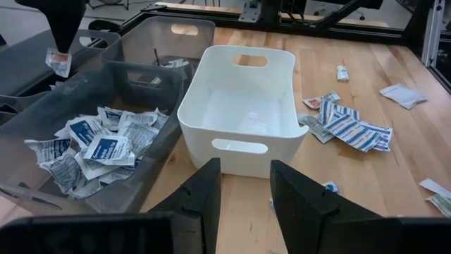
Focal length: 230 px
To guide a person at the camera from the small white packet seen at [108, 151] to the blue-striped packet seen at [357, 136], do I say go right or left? right
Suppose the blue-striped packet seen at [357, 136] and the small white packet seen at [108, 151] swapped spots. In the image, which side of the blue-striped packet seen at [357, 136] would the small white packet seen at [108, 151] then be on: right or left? right
